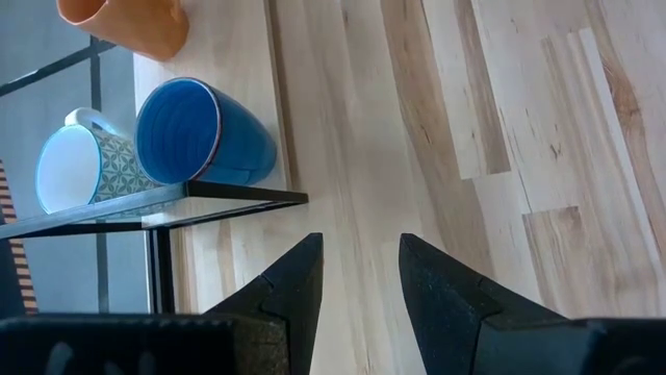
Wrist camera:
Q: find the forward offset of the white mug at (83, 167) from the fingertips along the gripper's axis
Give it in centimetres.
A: 17.9 centimetres in the pointing direction.
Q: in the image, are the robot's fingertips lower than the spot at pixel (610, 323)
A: No.
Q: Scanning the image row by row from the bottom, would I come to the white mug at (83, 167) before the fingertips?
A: No.
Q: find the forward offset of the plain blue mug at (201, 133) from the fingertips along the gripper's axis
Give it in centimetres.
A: 21.4 centimetres in the pointing direction.
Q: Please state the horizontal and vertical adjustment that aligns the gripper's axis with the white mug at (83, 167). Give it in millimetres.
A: It's 227 millimetres left and 24 millimetres down in the gripper's frame.
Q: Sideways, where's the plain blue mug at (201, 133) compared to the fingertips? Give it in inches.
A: Approximately 5.3 inches left.
